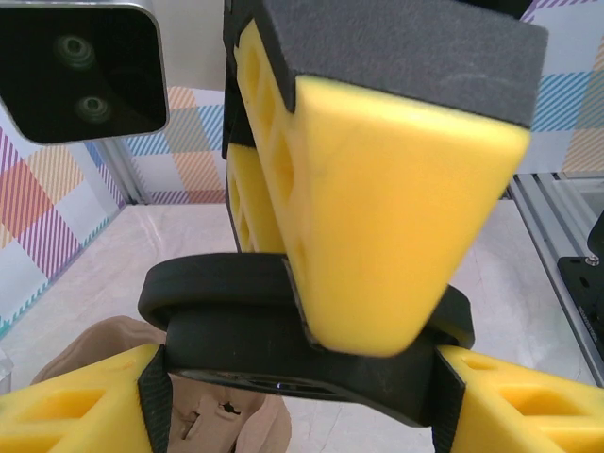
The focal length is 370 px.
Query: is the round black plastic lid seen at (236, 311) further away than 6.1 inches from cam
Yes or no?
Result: no
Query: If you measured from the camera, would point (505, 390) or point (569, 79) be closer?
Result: point (505, 390)
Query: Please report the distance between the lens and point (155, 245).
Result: 24.5 inches
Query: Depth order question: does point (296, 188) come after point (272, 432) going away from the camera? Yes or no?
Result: no
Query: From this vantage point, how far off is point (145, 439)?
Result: 3.1 inches
